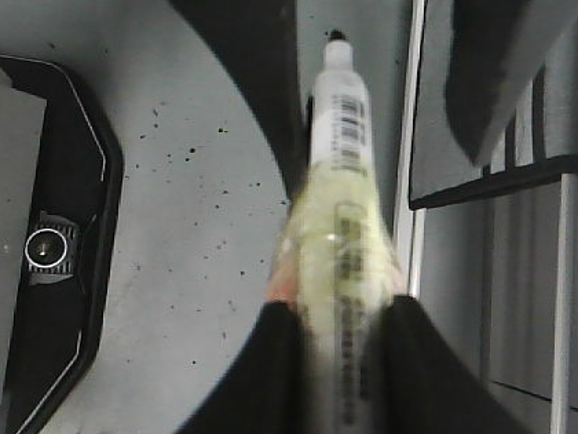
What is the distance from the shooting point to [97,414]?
1.035 meters

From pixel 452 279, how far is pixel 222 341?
38.8 cm

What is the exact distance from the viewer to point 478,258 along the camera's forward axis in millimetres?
1129

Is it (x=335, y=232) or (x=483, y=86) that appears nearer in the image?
(x=335, y=232)

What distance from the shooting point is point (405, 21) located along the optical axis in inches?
44.86

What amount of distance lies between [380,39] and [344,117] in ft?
3.414

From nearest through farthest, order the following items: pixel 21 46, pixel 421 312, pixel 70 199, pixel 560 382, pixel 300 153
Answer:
pixel 421 312 → pixel 300 153 → pixel 560 382 → pixel 70 199 → pixel 21 46

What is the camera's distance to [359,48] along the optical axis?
1.128 metres

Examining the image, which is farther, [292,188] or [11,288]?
[11,288]

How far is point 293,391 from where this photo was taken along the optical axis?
0.322 feet

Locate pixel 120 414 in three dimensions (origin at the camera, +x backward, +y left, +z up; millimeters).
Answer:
(-1041, 244, -286)

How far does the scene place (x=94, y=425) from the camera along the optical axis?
3.389ft

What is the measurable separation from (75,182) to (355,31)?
518 millimetres

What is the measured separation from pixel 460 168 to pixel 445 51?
0.129 meters

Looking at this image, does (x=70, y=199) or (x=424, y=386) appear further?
(x=70, y=199)

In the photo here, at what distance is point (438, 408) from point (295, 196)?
0.067m

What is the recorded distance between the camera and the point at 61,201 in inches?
36.81

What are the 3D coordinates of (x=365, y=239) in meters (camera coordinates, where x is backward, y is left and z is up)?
(-0.120, -0.014, -0.004)

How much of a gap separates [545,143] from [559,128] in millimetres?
16

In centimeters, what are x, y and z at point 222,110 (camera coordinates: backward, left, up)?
(-110.1, 10.9, 17.3)

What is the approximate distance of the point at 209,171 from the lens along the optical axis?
1.090m

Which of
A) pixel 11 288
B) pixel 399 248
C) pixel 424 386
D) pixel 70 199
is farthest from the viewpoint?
pixel 70 199

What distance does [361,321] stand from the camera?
4.23 inches
